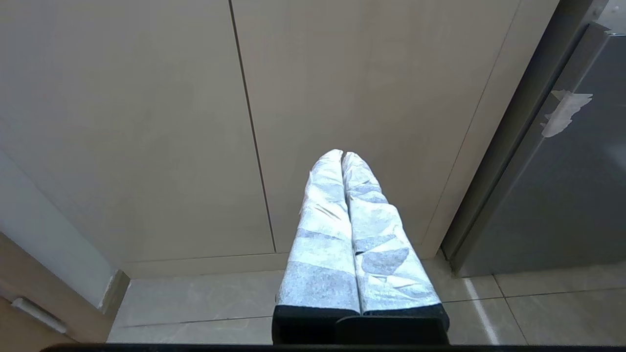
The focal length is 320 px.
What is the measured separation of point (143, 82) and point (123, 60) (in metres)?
0.05

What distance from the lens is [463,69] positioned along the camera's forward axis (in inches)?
23.13

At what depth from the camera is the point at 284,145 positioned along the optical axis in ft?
2.28

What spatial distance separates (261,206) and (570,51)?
0.71 metres

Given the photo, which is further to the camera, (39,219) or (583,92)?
(39,219)

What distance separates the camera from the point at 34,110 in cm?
60.2

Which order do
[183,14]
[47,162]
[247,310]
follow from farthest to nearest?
[247,310] → [47,162] → [183,14]

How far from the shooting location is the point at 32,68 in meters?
0.54

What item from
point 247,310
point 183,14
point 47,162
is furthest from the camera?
point 247,310

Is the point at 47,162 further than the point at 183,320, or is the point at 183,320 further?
the point at 183,320

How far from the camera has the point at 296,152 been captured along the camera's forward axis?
710 millimetres

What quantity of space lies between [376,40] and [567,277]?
3.350 ft

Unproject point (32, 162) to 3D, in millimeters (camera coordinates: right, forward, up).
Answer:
(-617, 689, 40)

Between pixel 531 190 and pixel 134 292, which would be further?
pixel 134 292

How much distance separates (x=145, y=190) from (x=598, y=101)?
948mm

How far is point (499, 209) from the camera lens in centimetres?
76.2

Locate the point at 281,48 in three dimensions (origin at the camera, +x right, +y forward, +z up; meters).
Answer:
(-0.054, 0.541, 0.225)

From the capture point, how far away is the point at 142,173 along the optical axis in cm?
73.1

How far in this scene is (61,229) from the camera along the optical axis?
82.1 centimetres

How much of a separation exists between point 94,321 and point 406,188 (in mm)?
967

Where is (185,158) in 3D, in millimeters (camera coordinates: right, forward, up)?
(-285, 706, 49)

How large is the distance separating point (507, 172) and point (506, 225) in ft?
0.56

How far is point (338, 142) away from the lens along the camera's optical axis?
2.270ft
